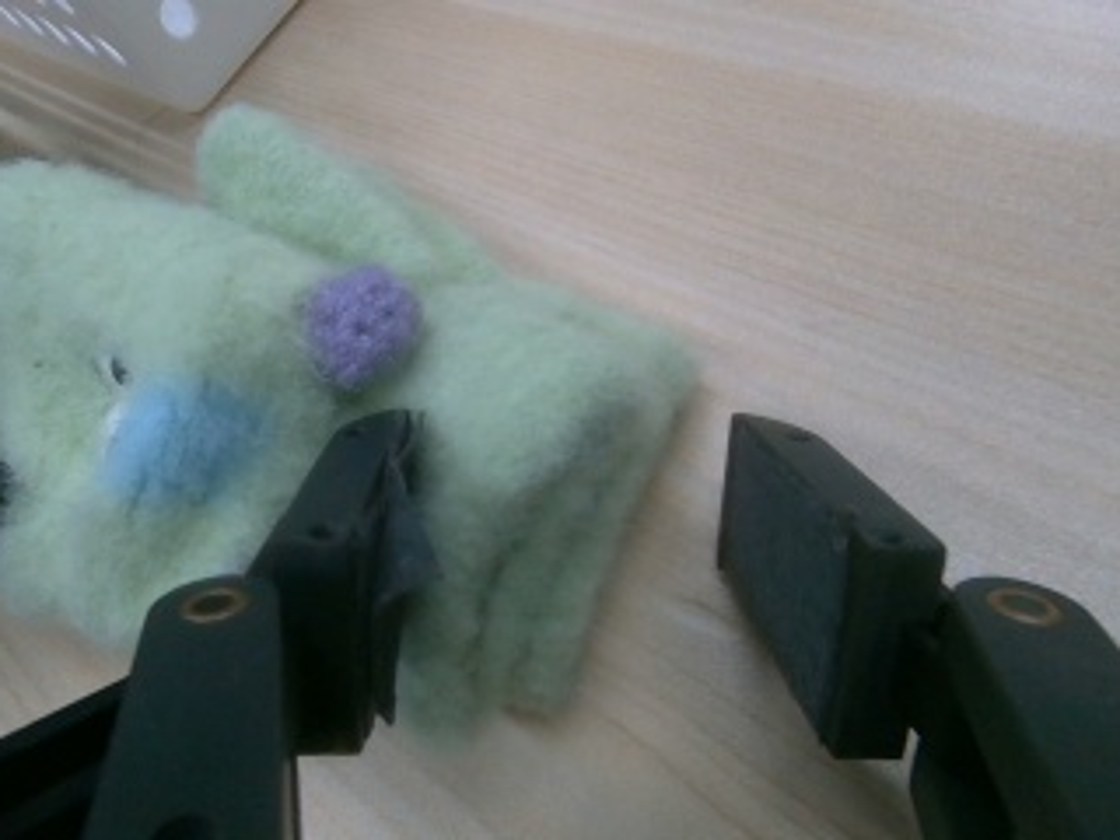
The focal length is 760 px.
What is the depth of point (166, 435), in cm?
10.5
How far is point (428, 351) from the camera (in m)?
0.100
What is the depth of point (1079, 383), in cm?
10.5
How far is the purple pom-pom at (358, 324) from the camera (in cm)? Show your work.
True size ≈ 1.7 cm
Edge pixels: (315, 368), (402, 281)
Size in pixels = sqrt((402 - 315)^2 + (368 - 281)^2) = 123 px
Distance = focal length * true size / size in pixels = 760 * 1.7 / 123 = 10.5 cm
